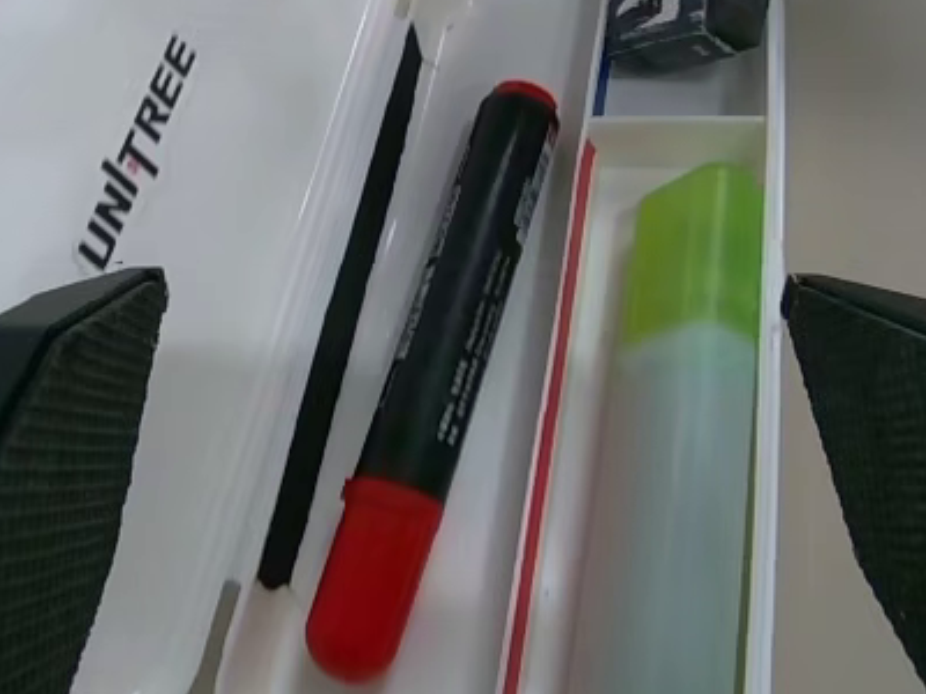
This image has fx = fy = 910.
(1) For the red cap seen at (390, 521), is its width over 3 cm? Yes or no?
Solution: No
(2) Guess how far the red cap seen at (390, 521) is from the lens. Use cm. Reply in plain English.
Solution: The z-distance from the camera to the red cap seen at (390, 521) is 14.3 cm.
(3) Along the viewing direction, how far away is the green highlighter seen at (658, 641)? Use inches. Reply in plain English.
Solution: The green highlighter seen at (658, 641) is at a depth of 4.9 in.
